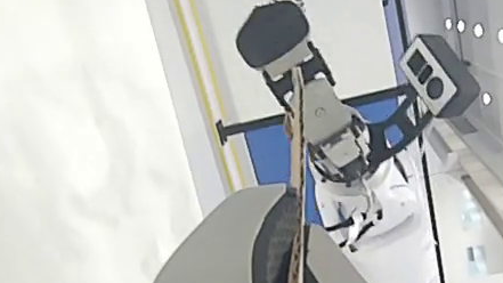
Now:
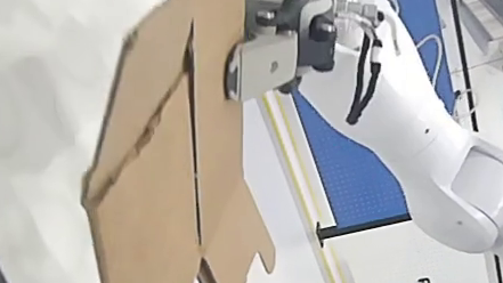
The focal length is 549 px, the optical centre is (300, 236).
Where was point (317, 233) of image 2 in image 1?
out of view
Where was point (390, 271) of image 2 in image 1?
out of view
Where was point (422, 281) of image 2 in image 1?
out of view
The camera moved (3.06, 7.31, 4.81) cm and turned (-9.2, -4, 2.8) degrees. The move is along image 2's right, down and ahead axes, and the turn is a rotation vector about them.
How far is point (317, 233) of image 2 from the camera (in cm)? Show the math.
Match in image 1: out of view, so can't triangulate
Depth ≈ 371.6 cm
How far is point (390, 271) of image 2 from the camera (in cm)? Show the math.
Match in image 1: out of view, so can't triangulate
Depth ≈ 383.4 cm
